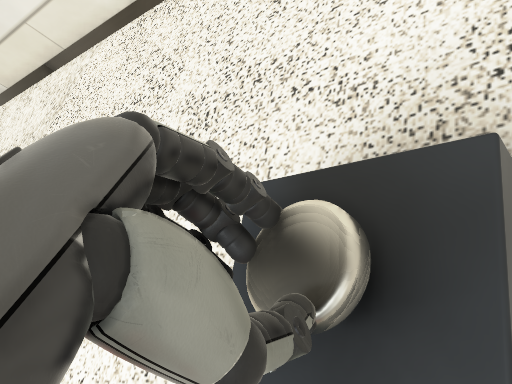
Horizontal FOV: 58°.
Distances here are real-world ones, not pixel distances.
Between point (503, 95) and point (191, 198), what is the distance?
6.91 inches

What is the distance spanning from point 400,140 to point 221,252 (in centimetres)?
14.2

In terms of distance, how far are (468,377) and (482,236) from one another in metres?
0.045

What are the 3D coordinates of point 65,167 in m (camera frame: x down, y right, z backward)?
(-0.004, -0.033, -0.080)

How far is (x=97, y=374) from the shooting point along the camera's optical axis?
0.357m

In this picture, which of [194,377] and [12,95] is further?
[12,95]

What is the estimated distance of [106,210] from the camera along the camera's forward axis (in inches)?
3.29

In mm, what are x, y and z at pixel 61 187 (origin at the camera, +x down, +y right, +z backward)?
(-1, -32, -75)

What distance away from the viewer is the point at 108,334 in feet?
0.251

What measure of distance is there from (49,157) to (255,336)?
0.182 ft

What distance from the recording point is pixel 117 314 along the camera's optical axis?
2.95 inches

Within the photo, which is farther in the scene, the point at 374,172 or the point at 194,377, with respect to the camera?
the point at 374,172

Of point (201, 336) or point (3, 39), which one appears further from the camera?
point (3, 39)

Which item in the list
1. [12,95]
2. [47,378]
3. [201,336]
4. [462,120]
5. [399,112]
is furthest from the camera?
[12,95]

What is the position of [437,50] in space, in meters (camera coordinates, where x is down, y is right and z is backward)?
(-0.085, 0.109, -0.278)

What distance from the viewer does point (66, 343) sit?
6.3 cm

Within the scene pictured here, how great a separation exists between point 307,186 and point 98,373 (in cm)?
24.9

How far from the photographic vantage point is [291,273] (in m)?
0.160

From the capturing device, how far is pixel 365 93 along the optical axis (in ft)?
0.987

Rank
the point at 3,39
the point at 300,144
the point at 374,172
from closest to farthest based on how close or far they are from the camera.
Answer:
the point at 374,172
the point at 300,144
the point at 3,39

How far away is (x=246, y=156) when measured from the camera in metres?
0.353

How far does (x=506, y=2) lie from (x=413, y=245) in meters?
0.178

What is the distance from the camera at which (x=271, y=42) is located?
39.6 cm
